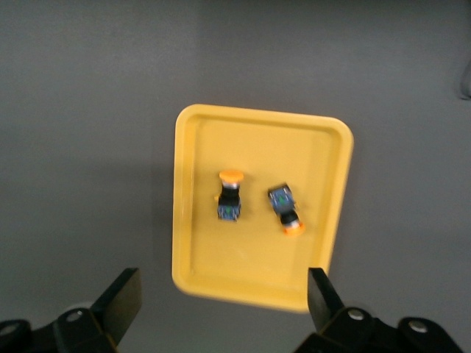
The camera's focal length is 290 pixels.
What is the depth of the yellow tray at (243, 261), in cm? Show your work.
Real size ≈ 26.6 cm
Opposite edges: (174, 196), (338, 217)
Size in the image = √((338 - 174)² + (217 - 196)²) = 165 px
Depth = focal length · real size / size in the image = 290 · 26.6 / 165 = 46.8 cm
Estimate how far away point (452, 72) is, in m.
0.397
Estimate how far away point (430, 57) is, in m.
0.397
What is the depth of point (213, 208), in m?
0.497
